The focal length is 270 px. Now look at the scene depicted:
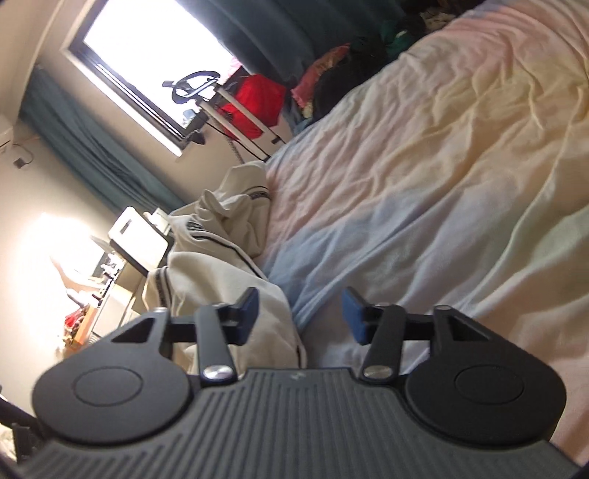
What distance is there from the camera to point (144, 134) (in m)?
1.628

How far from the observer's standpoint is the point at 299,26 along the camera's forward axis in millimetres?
1176

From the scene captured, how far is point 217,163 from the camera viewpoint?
178.2 cm

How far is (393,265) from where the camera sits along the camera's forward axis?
23.2cm

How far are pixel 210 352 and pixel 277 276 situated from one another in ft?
0.970

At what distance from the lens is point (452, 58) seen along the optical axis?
359mm

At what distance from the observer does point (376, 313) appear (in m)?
0.097

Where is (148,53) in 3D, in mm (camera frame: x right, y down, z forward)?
(-1033, -1201, 1367)

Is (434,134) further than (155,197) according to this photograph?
No

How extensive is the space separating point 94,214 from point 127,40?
132.1 centimetres

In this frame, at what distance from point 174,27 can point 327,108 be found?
1.256 m

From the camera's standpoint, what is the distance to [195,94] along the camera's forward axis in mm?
967

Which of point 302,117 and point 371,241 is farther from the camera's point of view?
point 302,117

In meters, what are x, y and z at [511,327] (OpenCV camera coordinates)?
(0.134, 0.062, 0.128)

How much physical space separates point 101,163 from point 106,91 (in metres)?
0.532

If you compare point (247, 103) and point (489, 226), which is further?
point (247, 103)

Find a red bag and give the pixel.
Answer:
[254,103]

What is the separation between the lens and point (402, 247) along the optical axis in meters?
0.237

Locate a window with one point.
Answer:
(155, 63)
